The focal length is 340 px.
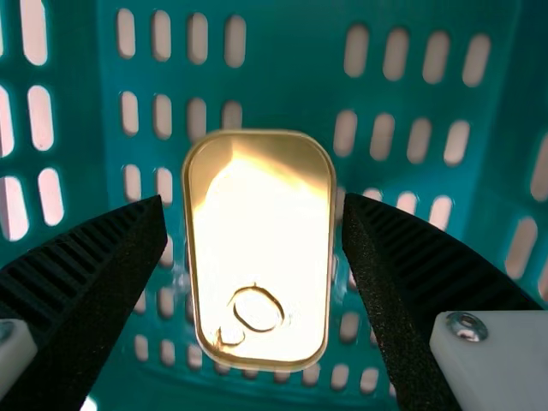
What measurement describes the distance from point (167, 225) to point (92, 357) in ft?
0.355

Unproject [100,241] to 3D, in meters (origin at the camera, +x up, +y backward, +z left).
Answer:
(-0.012, -0.101, 0.053)

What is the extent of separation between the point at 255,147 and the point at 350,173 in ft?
0.224

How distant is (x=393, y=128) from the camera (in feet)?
0.536

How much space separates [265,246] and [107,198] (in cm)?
10.7

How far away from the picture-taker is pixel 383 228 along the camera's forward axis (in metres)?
0.108

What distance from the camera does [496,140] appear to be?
155 mm

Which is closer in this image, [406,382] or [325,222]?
[406,382]

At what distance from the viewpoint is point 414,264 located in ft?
0.300

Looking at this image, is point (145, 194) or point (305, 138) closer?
point (305, 138)

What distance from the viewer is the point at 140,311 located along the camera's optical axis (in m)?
0.210

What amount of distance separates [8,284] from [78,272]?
1.5 centimetres

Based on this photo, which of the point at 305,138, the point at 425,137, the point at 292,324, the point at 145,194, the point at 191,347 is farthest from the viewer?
the point at 191,347

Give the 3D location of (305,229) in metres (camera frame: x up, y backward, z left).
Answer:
(-0.012, -0.130, -0.012)

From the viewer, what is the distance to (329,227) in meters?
0.130

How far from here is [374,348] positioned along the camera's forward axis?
0.202m

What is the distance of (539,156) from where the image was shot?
13.5 centimetres

